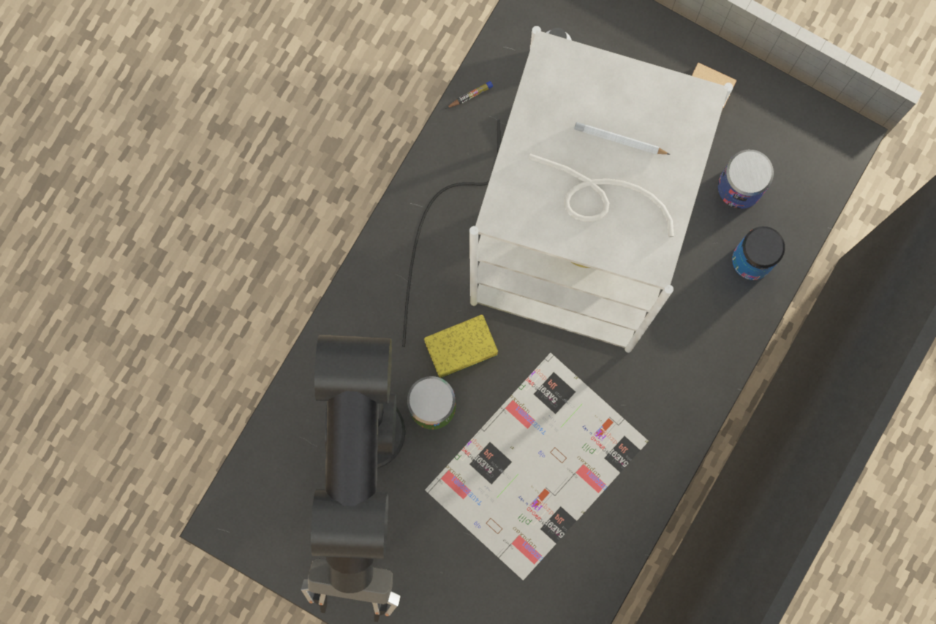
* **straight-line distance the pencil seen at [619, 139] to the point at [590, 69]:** 0.10 meters
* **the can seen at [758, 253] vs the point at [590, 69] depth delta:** 0.46 meters
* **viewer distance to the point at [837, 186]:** 2.98 meters
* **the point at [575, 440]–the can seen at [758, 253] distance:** 0.42 meters
